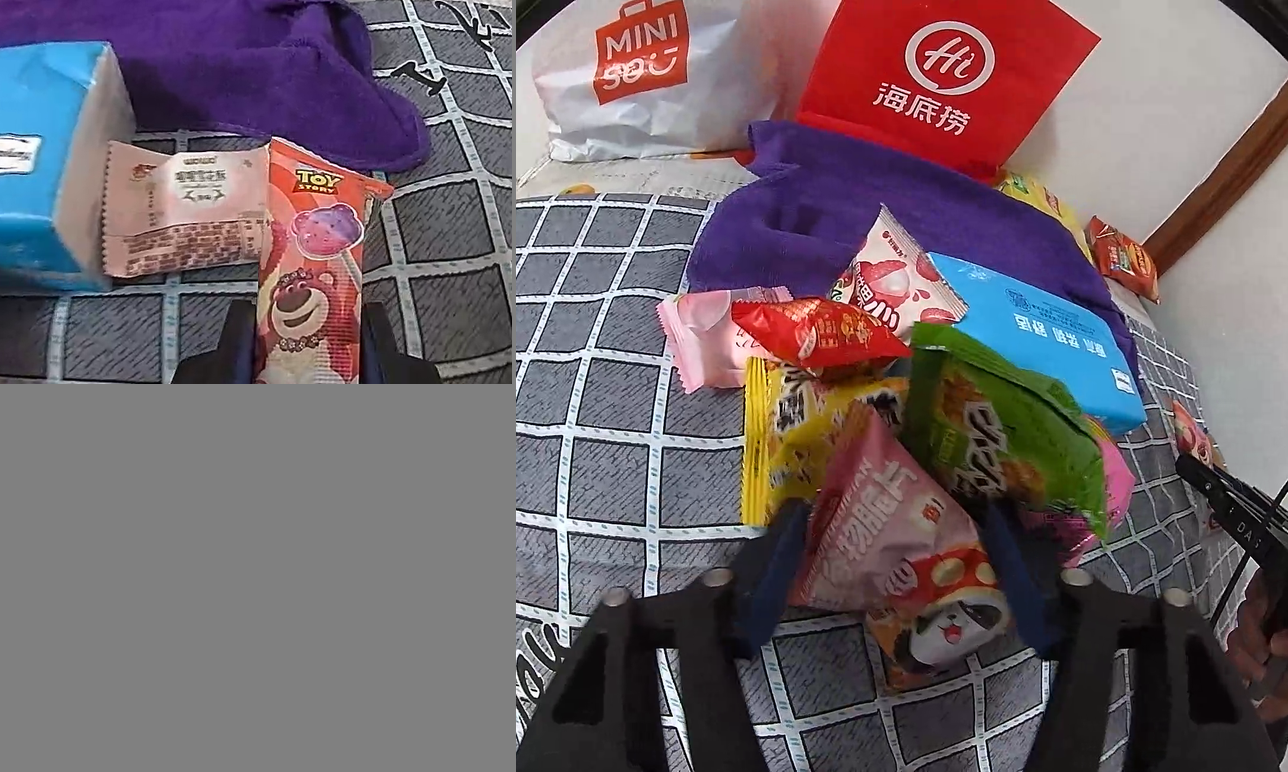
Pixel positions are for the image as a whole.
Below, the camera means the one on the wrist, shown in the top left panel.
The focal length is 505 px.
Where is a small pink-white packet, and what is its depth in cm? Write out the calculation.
Location: (182, 214)
Endpoints: (185, 152), (185, 270)
Size in pixels = 270 − 152 = 118 px
Real size ≈ 4.4 cm
Distance from the camera = focal length × real size / size in pixels = 505 × 4.4 / 118 = 18.8 cm
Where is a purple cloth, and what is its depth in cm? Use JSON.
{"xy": [134, 10], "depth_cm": 28.1}
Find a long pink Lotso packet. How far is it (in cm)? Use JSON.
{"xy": [305, 368], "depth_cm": 10.1}
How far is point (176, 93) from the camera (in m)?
0.21
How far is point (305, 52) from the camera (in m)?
0.21
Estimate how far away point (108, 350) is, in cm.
16.0
